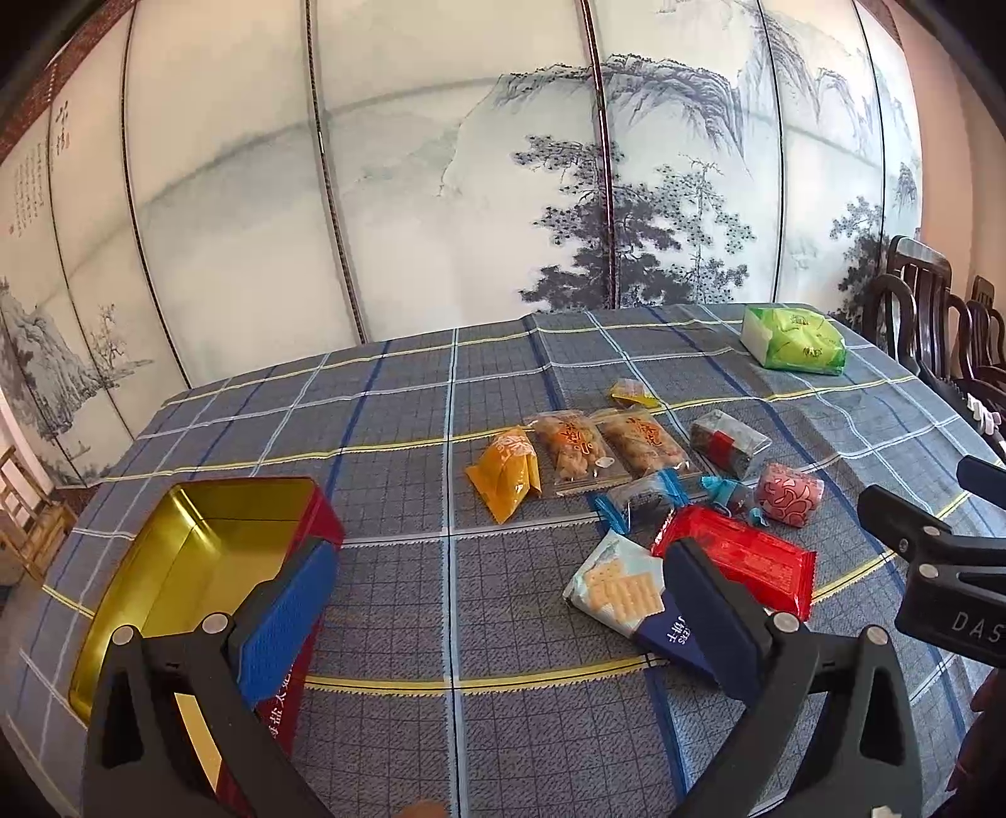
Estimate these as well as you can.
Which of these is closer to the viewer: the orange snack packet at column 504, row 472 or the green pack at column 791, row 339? the orange snack packet
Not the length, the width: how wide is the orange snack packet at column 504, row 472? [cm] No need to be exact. 5 centimeters
